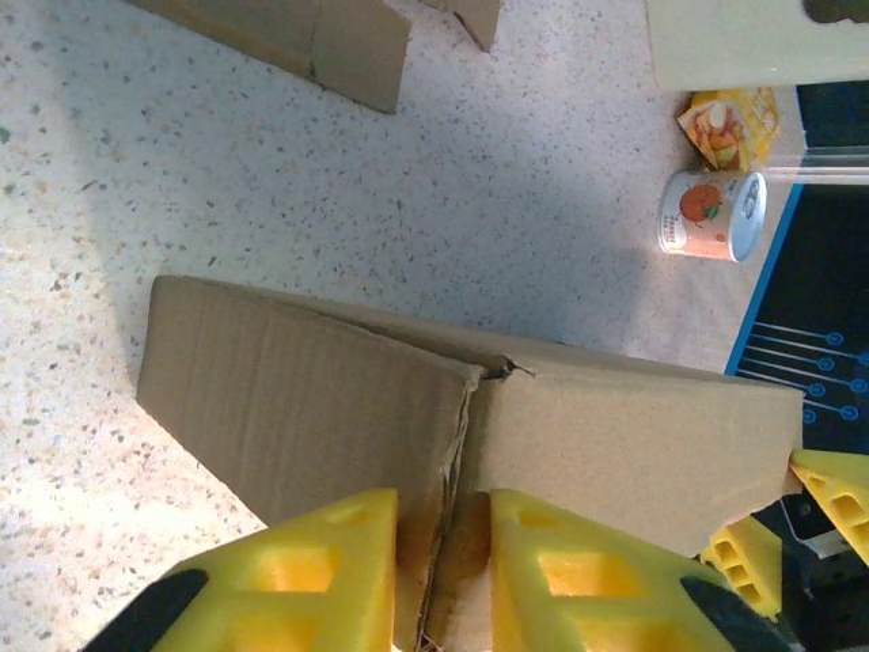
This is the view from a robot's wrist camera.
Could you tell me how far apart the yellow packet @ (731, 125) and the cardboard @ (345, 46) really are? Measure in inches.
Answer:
Around 15.0 in.
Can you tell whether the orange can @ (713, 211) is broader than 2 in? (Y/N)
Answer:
Y.
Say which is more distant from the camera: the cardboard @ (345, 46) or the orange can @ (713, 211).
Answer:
The orange can.
